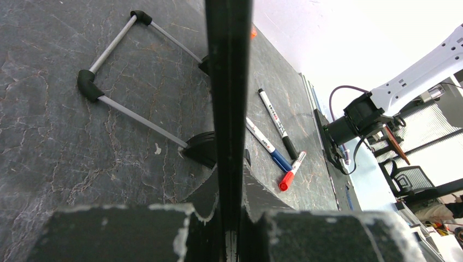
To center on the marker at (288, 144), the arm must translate right.
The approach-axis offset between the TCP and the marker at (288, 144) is 0.16m.
